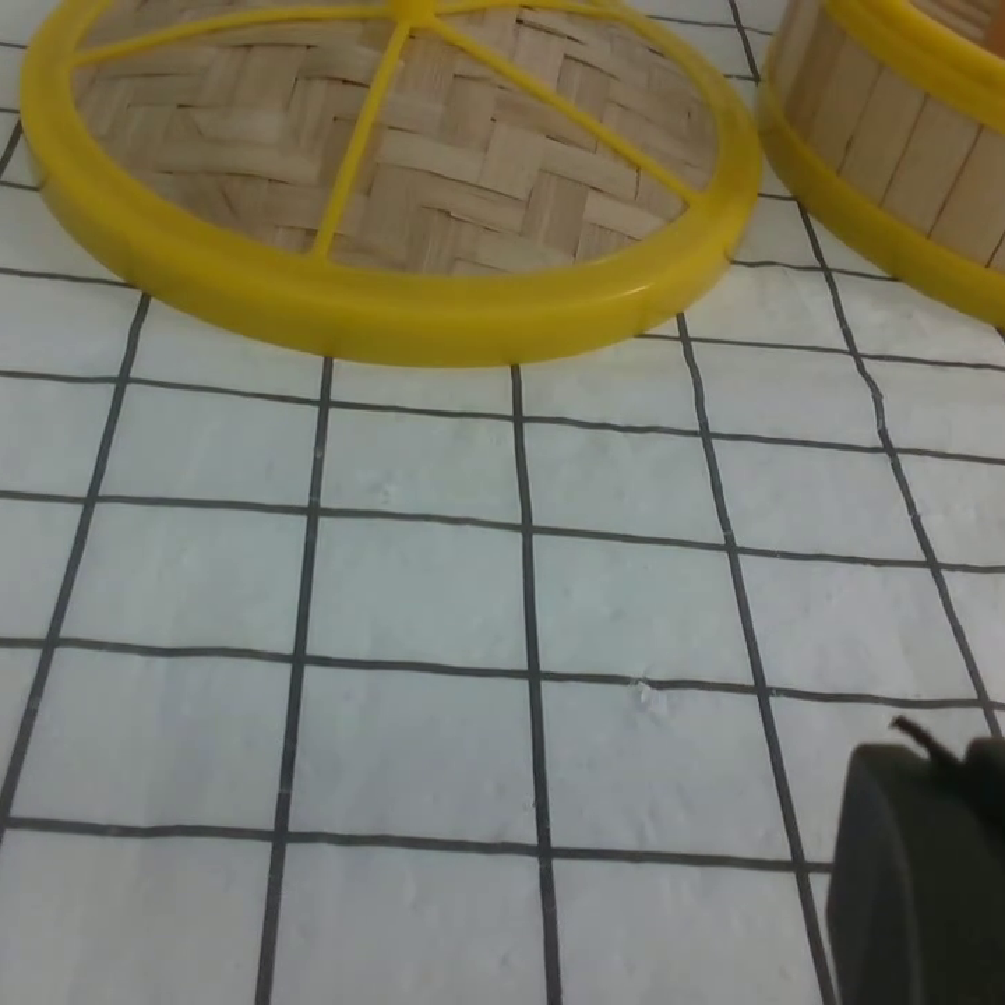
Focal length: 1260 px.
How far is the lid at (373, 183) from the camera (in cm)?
35.7
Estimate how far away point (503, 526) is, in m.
0.285
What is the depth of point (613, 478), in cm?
30.0
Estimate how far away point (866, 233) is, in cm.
37.9
